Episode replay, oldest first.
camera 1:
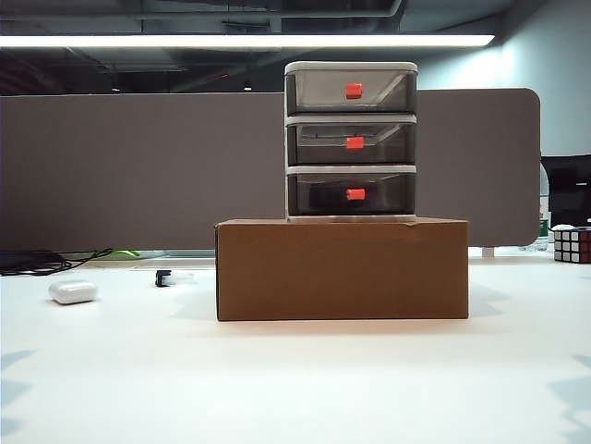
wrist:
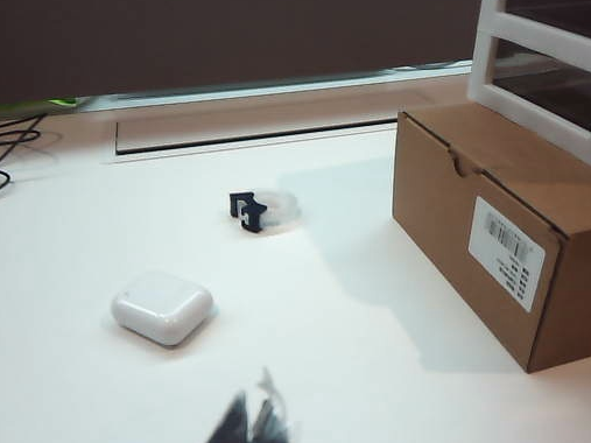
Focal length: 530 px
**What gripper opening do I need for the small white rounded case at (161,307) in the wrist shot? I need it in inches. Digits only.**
2.1

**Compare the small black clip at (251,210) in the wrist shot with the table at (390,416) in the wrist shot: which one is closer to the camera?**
table

